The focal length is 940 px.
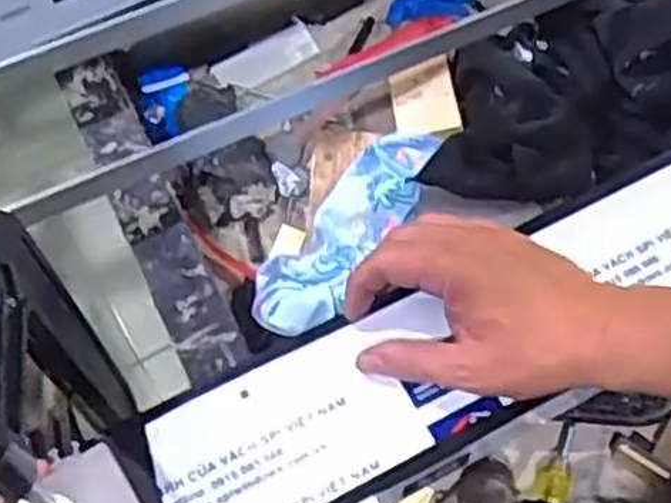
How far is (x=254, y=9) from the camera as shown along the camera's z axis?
80.9 centimetres

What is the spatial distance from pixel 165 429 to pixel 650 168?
1.113ft

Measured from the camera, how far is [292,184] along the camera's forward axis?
2.468ft

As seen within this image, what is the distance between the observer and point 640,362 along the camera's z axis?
0.47 metres

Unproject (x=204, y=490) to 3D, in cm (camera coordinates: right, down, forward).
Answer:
(-7.0, 12.7, 50.7)

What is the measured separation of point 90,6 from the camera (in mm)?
709

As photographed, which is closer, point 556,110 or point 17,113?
point 556,110

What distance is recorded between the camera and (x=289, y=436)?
1.702ft

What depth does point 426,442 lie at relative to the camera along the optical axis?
1.687ft

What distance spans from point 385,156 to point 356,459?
0.30m

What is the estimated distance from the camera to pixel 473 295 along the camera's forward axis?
49.3 cm

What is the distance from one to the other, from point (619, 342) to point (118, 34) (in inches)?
18.08

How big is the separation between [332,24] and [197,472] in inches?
18.29

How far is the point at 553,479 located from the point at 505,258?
18.5 centimetres

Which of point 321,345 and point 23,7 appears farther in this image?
point 23,7

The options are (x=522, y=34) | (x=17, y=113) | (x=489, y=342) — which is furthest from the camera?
(x=17, y=113)

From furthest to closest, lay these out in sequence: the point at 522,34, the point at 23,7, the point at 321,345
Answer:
1. the point at 522,34
2. the point at 23,7
3. the point at 321,345

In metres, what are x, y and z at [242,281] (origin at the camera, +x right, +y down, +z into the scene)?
(-0.070, 0.023, 0.721)

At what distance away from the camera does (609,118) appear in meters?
0.73

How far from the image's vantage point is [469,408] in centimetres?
52.4

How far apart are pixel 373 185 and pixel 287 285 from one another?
114mm

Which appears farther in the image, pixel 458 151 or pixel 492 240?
pixel 458 151

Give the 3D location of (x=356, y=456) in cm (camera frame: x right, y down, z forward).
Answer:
(1.2, 11.1, 51.4)
